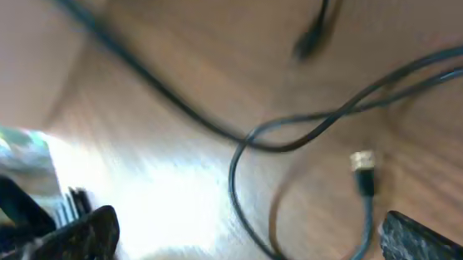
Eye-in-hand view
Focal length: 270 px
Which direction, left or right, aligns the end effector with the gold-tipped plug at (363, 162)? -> Right
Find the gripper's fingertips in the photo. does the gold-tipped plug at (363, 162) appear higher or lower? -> Higher
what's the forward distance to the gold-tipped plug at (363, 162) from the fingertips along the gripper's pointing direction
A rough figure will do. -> Roughly 0.11 metres
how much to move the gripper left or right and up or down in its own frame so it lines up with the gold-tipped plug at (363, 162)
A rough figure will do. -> Right 0.09 metres, then down 0.04 metres
